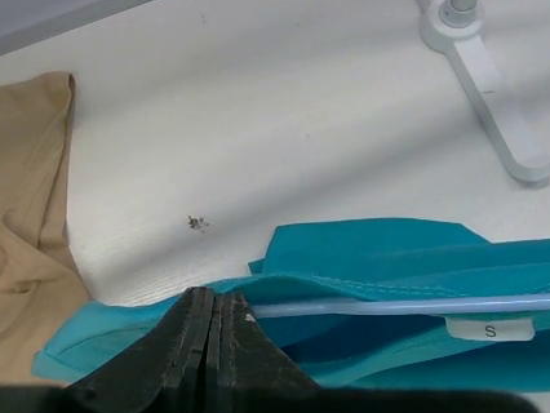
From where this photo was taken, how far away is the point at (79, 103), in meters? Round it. 0.52 meters or so.
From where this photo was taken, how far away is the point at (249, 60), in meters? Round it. 0.54 meters or so.
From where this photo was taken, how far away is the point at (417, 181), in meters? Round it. 0.51 meters or so.
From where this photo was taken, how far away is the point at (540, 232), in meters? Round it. 0.50 meters or so.
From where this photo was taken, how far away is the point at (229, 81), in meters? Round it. 0.53 meters or so.
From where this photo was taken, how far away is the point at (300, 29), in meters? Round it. 0.56 meters or so.
